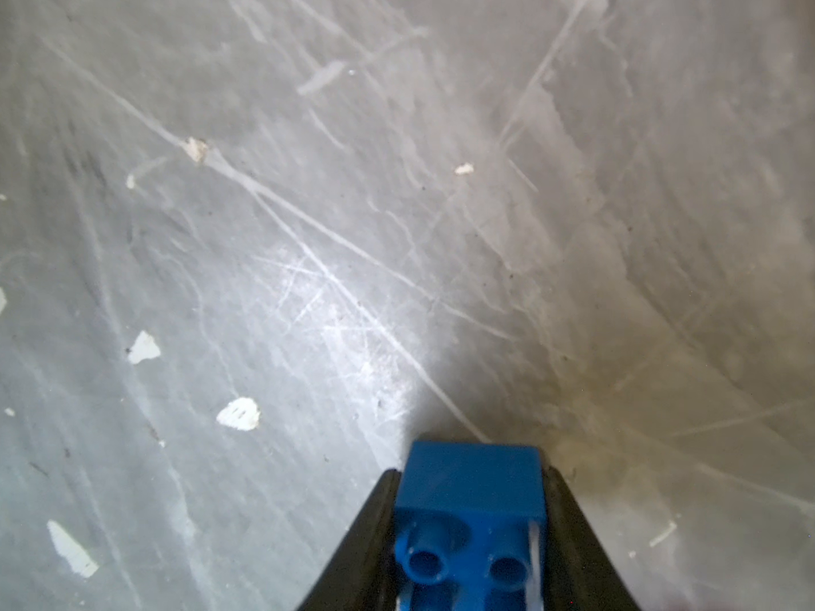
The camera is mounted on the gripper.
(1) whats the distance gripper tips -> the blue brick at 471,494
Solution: ~0.016 m
